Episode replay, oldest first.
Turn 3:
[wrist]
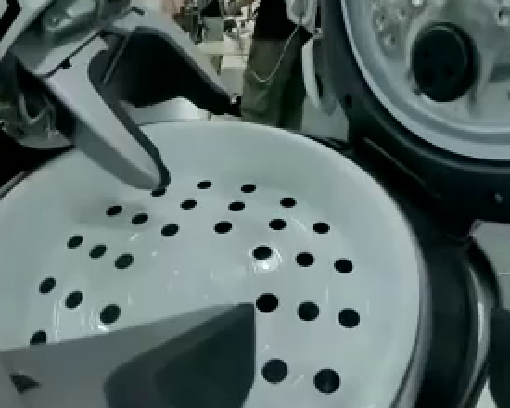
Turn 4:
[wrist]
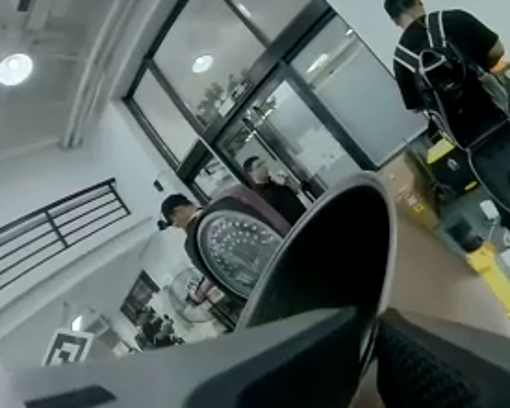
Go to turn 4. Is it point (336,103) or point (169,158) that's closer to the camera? point (336,103)
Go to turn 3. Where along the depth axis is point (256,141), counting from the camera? approximately 6.6 in
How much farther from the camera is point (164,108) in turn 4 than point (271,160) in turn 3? 177.5 in
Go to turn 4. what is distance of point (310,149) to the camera approximately 138.8 in
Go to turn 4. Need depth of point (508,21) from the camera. approximately 59.2 in
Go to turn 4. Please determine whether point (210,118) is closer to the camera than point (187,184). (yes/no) yes
